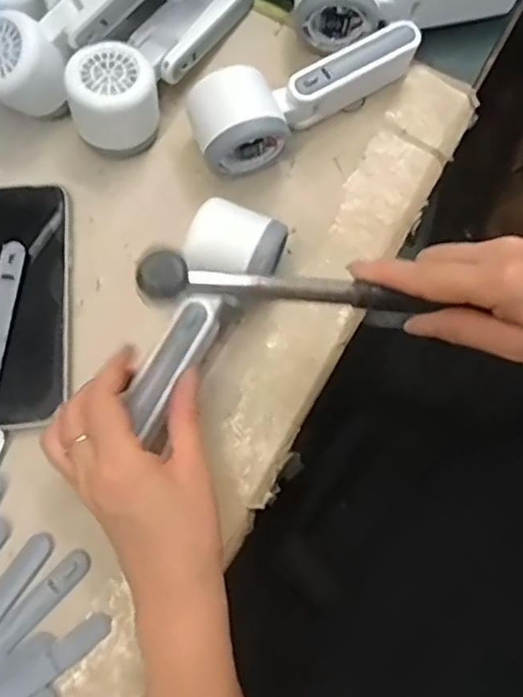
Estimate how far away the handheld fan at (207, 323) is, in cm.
39.4
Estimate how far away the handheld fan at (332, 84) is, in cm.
44.3
